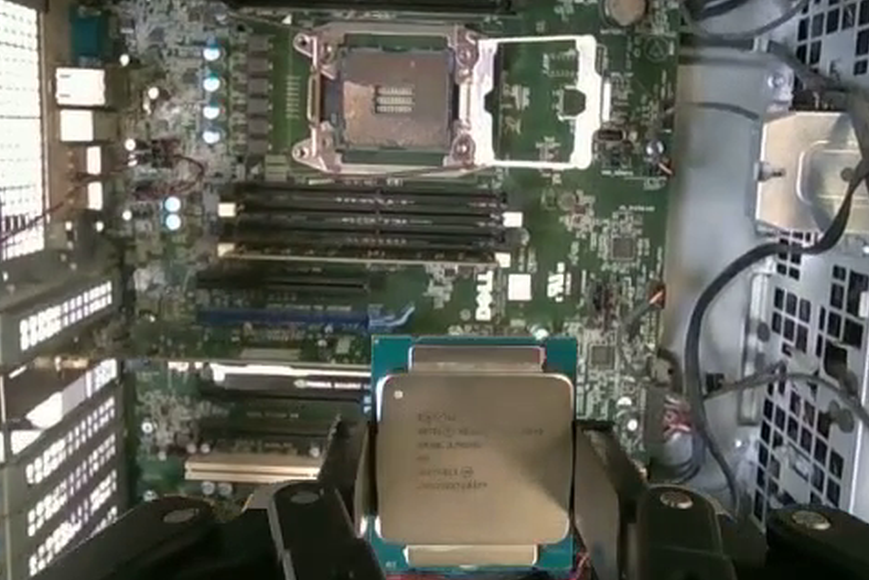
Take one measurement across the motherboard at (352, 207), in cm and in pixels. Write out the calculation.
True size ≈ 28.8 cm
Opposite edges: (108, 202), (664, 215)
Apparent size = sqrt((664 - 108)^2 + (215 - 202)^2) = 556 px
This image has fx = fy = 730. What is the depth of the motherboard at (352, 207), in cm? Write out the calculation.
Distance = focal length * true size / apparent size = 730 * 28.8 / 556 = 37.8 cm
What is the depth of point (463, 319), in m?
0.38
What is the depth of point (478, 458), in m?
0.16
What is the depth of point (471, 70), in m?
0.36
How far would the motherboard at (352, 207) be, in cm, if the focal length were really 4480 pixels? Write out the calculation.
Distance = focal length * true size / apparent size = 4480 * 28.8 / 556 = 232.1 cm
